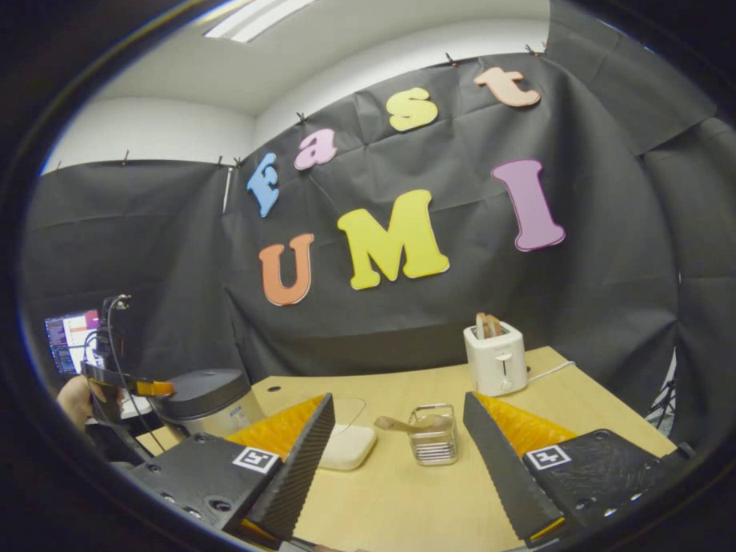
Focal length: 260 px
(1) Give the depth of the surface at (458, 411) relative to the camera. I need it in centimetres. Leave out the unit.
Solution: 48.5
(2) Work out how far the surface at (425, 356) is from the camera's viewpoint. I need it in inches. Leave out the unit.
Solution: 32.3
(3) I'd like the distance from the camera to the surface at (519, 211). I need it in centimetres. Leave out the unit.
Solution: 65.9
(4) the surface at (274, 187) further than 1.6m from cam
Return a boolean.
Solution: False
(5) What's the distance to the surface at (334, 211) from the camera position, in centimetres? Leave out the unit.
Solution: 100.1
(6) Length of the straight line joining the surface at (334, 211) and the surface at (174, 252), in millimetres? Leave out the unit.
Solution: 874
